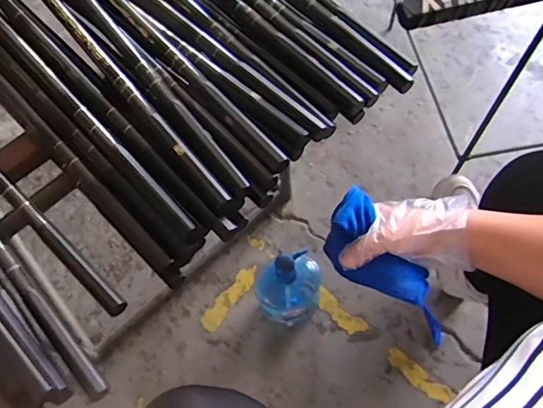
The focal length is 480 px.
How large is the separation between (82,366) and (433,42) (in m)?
0.996

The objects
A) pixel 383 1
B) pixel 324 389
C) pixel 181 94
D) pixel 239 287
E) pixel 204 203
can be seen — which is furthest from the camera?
pixel 383 1

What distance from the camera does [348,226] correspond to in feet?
1.573

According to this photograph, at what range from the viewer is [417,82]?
1.072 m

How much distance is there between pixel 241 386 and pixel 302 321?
0.170 metres

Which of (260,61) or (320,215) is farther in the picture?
(320,215)

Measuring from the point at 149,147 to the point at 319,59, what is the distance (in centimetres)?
20.4

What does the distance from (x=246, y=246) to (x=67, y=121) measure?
545mm

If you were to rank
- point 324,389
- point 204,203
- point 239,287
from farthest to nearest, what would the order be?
1. point 239,287
2. point 324,389
3. point 204,203

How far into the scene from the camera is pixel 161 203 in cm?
46.5

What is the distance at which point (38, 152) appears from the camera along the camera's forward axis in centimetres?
53.2

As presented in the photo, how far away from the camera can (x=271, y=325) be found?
0.946m

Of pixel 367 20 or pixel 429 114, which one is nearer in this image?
pixel 429 114

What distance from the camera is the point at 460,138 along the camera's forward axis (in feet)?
3.378

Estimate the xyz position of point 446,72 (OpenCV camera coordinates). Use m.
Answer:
(0.404, -0.304, 1.103)

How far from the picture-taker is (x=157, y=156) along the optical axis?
0.477 meters

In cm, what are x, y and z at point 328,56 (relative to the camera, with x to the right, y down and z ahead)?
(6.3, -16.2, 52.2)

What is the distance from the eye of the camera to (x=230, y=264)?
100.6 cm

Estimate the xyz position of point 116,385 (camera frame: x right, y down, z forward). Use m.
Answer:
(-0.300, 0.351, 0.925)

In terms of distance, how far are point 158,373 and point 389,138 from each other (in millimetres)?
690

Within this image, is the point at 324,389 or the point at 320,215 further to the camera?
the point at 320,215

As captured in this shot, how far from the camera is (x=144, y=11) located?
1.863 ft

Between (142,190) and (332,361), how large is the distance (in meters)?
0.582
